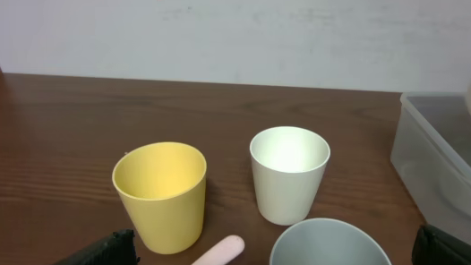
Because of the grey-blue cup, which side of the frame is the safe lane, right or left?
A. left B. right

A. left

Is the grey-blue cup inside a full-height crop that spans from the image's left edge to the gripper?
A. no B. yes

A. no

